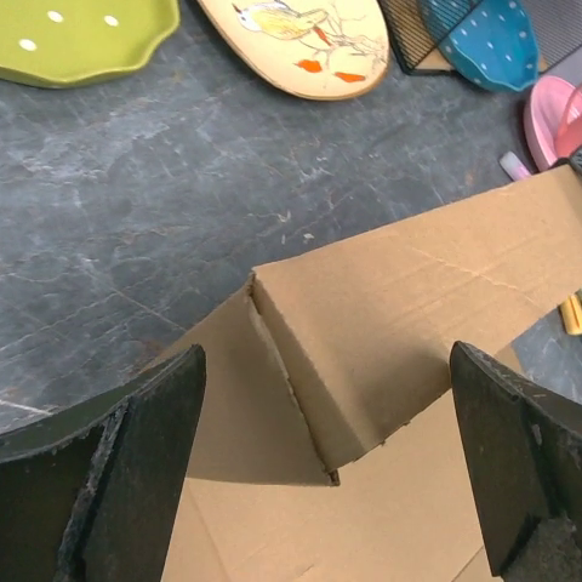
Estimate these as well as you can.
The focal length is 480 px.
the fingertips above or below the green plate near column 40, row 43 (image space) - Below
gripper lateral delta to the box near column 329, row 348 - Right: 0.1 centimeters
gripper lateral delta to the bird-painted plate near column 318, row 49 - Left: 1.0 centimeters
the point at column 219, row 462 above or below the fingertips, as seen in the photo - Below
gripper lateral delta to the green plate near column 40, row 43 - Left: 17.9 centimeters
